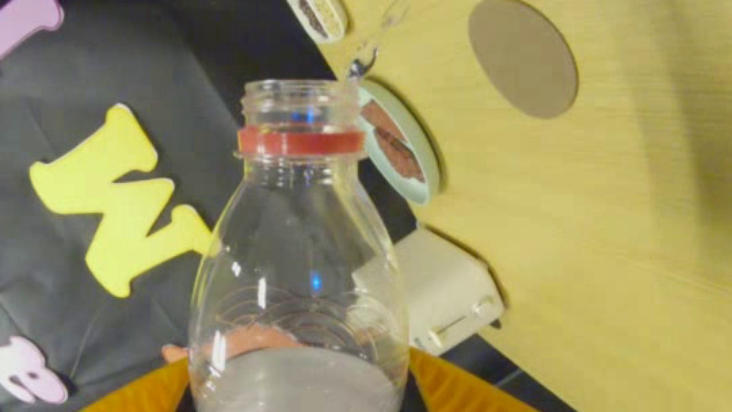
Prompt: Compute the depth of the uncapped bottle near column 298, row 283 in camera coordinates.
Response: Approx. 3.8 in.

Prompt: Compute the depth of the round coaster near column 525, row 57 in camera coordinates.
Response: Approx. 11.4 in.

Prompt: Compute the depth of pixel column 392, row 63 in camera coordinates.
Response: Approx. 19.8 in.

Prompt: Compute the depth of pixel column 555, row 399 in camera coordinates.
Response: Approx. 34.0 in.

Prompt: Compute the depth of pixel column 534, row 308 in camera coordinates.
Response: Approx. 23.5 in.

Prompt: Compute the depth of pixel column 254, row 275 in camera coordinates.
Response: Approx. 3.8 in.

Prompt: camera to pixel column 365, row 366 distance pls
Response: Approx. 4.0 in.

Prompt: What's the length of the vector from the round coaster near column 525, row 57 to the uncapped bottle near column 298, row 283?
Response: Approx. 10.7 in.

